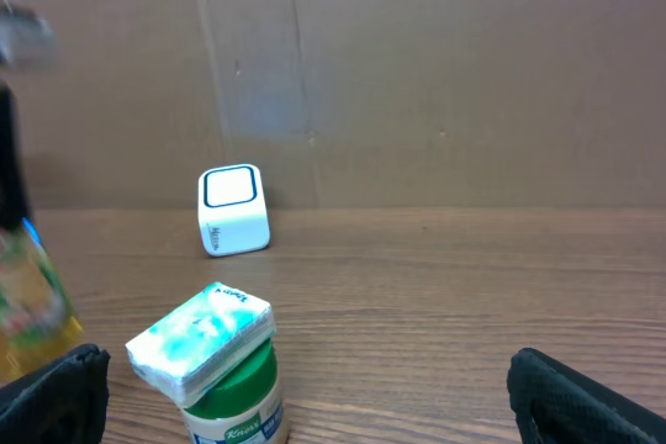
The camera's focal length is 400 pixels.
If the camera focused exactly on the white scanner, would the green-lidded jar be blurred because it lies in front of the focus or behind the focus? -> in front of the focus
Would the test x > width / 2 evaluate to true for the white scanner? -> no
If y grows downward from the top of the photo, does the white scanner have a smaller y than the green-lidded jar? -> yes
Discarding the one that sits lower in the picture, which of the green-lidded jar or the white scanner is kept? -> the white scanner
